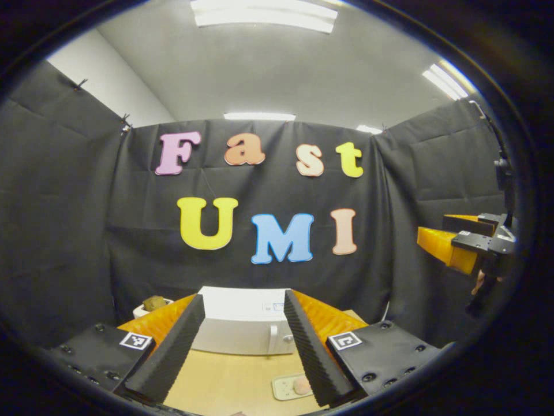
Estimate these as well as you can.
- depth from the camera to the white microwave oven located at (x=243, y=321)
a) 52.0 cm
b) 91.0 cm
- a
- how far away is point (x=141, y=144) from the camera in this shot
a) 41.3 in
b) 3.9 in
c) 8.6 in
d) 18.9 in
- a
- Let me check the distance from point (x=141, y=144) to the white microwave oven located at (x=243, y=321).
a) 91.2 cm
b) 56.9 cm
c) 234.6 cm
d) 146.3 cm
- d
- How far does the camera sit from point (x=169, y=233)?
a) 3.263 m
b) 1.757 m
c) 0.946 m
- c
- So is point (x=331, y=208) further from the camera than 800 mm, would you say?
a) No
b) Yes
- b
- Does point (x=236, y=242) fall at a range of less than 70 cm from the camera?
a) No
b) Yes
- a
